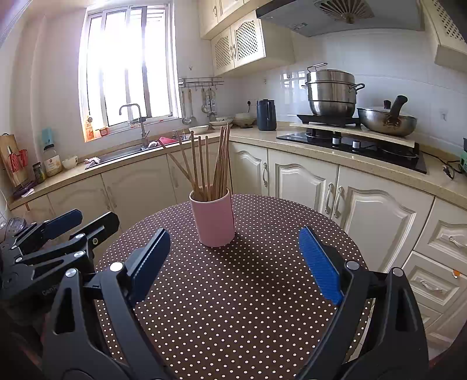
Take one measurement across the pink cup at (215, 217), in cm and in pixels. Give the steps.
Physical size: about 7.9 cm
Endpoints: (194, 220), (233, 215)
Apparent size = sqrt((233 - 194)^2 + (220 - 215)^2) = 39 px
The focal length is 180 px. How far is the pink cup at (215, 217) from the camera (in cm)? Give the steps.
Distance = focal length * physical size / apparent size = 180 * 7.9 / 39 = 36.5 cm
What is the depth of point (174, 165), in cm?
110.2
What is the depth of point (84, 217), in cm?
82.3
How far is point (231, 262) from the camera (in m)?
0.320
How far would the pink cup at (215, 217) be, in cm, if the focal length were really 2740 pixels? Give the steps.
Distance = focal length * physical size / apparent size = 2740 * 7.9 / 39 = 555.0 cm
